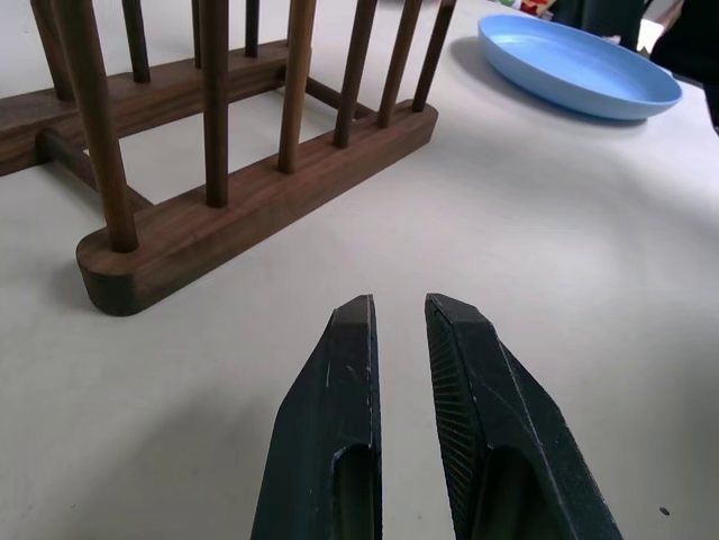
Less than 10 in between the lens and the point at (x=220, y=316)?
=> Yes.
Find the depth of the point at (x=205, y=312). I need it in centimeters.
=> 15.2
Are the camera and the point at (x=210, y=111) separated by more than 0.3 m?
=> No.
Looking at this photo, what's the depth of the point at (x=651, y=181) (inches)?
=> 12.0
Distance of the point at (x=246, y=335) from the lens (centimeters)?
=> 14.8
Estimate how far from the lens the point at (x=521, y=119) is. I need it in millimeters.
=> 333
